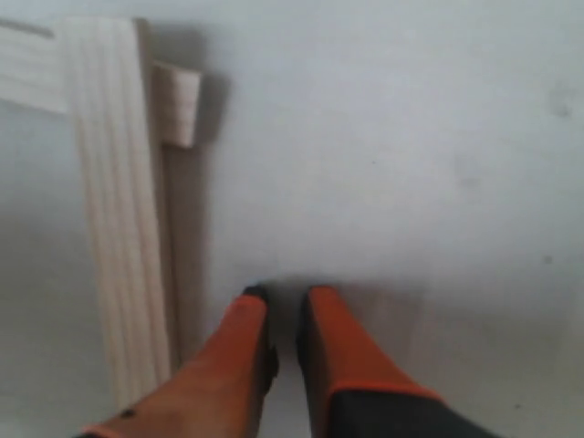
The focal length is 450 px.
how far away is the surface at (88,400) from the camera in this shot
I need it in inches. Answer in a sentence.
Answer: Along the camera's viewing axis, the surface at (88,400) is 5.4 in out.
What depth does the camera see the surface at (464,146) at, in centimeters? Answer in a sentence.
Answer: The z-distance from the camera to the surface at (464,146) is 10.4 cm.
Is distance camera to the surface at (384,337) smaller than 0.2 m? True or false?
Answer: true
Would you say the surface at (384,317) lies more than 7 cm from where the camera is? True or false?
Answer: true
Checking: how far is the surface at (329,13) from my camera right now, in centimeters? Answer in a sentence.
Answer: The distance between the lens and the surface at (329,13) is 9.8 cm.
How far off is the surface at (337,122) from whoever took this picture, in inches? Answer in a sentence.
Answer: The camera is separated from the surface at (337,122) by 4.1 in.
